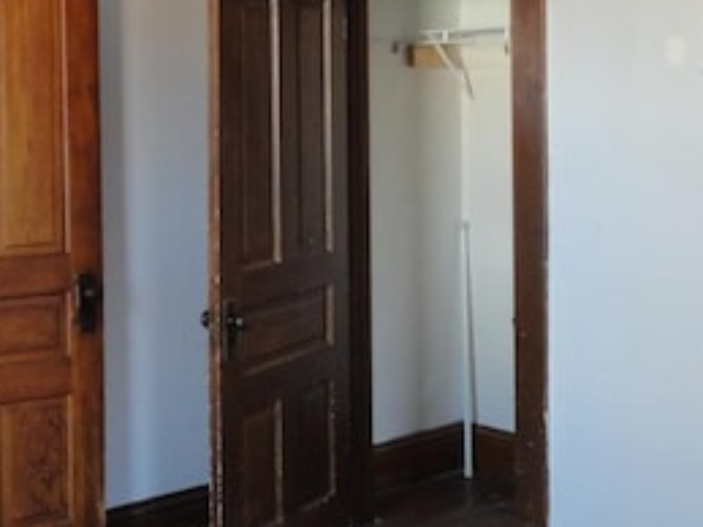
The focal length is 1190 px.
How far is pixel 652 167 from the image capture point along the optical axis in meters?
3.44

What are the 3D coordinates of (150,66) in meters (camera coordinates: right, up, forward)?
(-0.73, 0.71, 4.23)

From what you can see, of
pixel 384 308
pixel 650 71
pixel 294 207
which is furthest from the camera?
pixel 384 308

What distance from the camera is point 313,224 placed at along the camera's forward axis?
4.19 metres

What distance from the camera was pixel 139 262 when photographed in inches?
168

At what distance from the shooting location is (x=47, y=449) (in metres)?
3.89

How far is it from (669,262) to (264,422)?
1.41 m

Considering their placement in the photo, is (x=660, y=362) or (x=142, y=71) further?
(x=142, y=71)

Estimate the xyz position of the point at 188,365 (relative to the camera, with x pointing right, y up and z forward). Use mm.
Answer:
(-607, -372, 4463)

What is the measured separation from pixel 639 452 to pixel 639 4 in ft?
4.27

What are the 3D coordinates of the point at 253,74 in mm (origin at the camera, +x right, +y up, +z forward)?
(-316, 610, 3795)

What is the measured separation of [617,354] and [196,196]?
5.49 ft

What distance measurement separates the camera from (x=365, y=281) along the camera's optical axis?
4.52m

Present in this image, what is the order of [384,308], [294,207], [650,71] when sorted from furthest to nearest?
1. [384,308]
2. [294,207]
3. [650,71]

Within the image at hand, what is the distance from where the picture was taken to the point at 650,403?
353cm

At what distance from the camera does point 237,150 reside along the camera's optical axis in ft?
12.3

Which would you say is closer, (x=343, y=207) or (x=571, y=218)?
(x=571, y=218)

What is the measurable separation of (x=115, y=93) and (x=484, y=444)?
2220 mm

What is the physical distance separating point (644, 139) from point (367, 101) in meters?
1.36

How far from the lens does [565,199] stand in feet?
11.9

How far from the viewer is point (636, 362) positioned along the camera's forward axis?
3.55m

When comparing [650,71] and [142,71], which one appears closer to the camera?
[650,71]

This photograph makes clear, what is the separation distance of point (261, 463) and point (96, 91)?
1.33 meters
